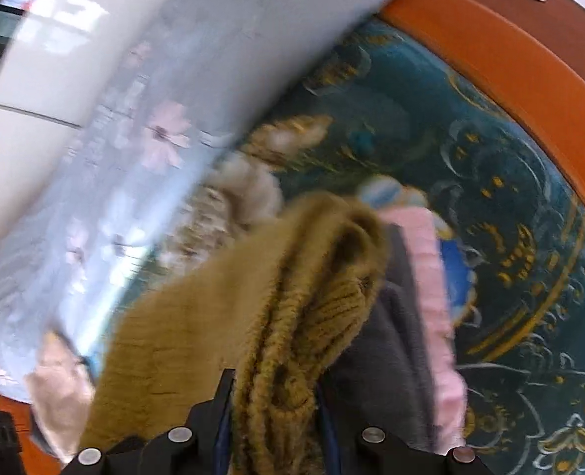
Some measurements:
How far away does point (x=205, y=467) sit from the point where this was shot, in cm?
5.7 cm
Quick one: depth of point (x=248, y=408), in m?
0.084 m
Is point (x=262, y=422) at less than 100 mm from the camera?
yes
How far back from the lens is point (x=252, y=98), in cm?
36.8 cm
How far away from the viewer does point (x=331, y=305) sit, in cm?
10.4 cm
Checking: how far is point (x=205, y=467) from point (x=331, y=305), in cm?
6.7 cm
